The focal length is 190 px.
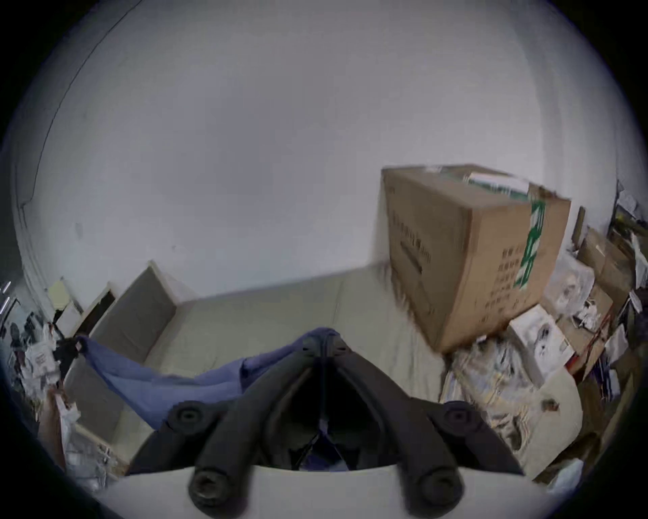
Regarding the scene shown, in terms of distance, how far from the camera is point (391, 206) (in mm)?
761

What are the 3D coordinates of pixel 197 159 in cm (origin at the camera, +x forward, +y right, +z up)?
(74.2, -63.2, 50.0)

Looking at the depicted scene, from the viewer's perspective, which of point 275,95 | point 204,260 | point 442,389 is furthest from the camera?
point 204,260

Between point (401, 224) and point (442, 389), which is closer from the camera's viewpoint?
point (442, 389)

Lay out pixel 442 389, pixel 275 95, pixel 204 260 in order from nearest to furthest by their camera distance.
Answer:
pixel 442 389 → pixel 275 95 → pixel 204 260

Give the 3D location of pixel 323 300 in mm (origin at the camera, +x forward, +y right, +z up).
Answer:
(930, -2, -200)

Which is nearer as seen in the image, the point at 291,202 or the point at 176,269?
the point at 291,202

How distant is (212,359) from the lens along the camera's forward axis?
70.8cm

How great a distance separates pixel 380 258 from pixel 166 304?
1.549m

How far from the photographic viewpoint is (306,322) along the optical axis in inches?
32.31

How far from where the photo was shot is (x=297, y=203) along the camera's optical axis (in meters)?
0.905

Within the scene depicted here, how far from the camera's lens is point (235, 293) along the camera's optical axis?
114.2 cm

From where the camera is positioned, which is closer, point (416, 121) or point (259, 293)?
point (416, 121)

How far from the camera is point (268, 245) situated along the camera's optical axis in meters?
1.006

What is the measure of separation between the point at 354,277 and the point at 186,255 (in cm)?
102.4

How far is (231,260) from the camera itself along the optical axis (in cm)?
103.3

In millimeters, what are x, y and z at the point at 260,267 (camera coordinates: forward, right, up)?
(1065, -368, -43)

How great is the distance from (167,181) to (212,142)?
354mm

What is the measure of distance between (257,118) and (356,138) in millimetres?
468

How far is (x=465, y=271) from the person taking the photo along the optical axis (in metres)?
0.370

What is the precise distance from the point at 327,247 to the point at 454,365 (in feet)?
2.644

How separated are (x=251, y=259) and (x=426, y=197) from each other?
36.23 inches

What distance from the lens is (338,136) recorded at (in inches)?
29.60
